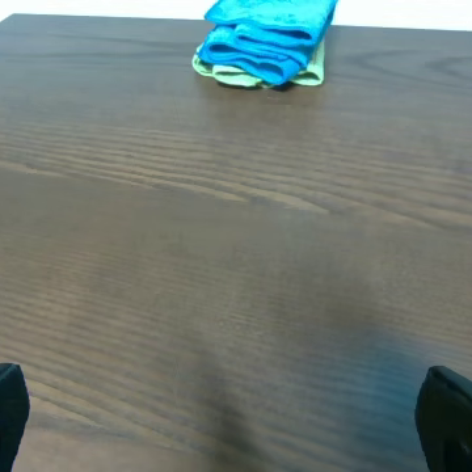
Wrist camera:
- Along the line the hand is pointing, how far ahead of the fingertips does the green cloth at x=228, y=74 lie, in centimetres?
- 39.5 centimetres
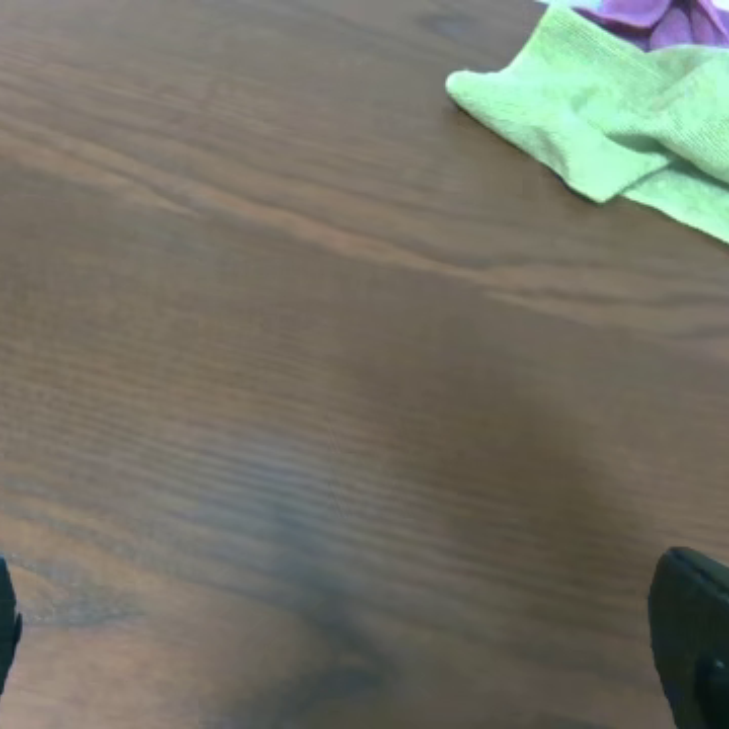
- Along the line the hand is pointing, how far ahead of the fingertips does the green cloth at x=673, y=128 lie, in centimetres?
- 32.5 centimetres
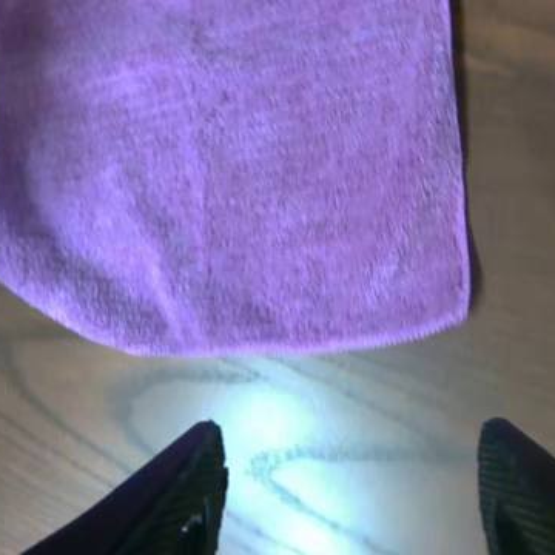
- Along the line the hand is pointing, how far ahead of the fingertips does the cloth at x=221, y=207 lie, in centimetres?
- 19.6 centimetres
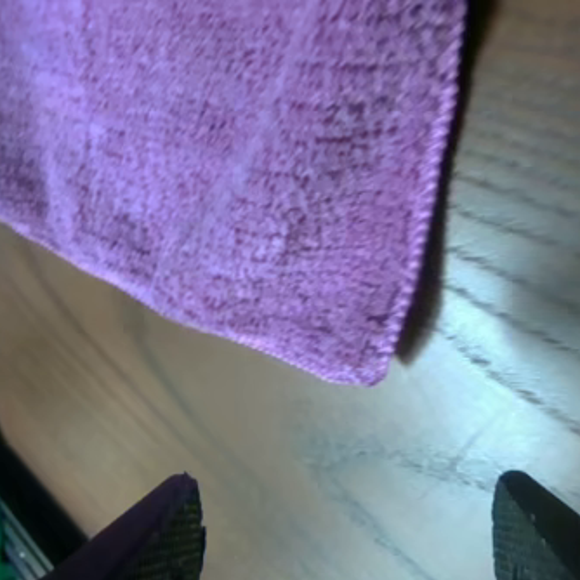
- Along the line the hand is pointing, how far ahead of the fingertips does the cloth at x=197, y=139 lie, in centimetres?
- 9.1 centimetres
